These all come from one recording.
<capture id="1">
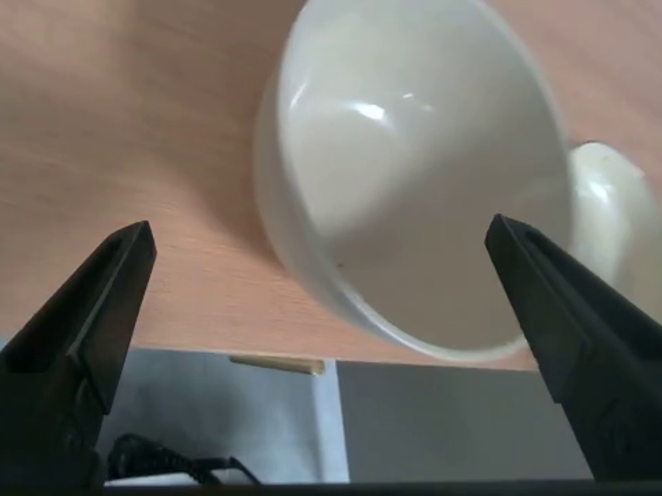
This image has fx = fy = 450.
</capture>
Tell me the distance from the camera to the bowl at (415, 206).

The depth is 215 mm.

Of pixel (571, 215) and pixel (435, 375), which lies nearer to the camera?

I'd say pixel (571, 215).

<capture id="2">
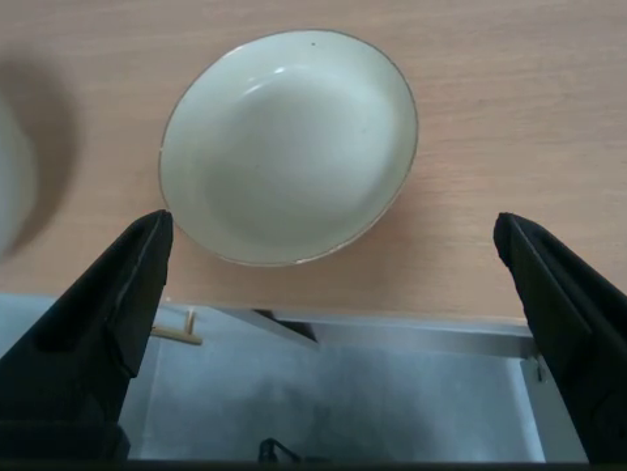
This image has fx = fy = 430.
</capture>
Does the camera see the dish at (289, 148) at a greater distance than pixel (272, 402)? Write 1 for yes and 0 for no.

0

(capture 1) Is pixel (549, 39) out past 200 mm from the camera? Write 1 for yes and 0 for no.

1

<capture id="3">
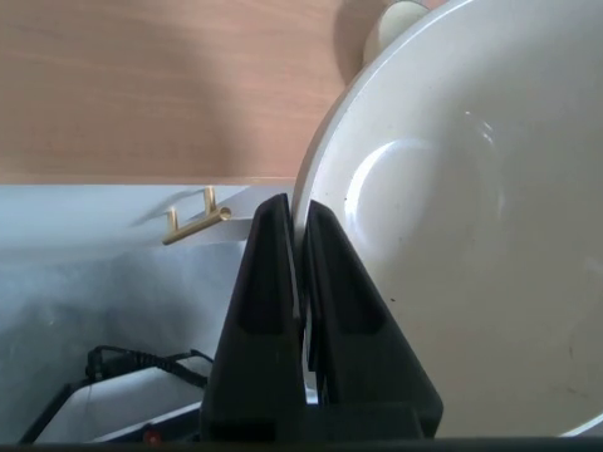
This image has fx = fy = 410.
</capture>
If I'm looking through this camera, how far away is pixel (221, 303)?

The camera is 1095 mm from pixel (221, 303).

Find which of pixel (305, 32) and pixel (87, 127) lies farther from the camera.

The more distant is pixel (305, 32).

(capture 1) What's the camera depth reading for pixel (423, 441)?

819 mm from the camera.

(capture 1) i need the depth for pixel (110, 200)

Maybe 153 mm.

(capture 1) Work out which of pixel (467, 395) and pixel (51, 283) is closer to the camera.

Pixel (51, 283) is closer to the camera.

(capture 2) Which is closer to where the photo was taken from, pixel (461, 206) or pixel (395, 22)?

Should be pixel (461, 206).

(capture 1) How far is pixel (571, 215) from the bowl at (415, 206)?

My estimate is 63 mm.

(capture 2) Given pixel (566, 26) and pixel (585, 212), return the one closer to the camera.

Pretty sure it's pixel (585, 212).

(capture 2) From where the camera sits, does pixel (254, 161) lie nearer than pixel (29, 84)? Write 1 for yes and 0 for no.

1

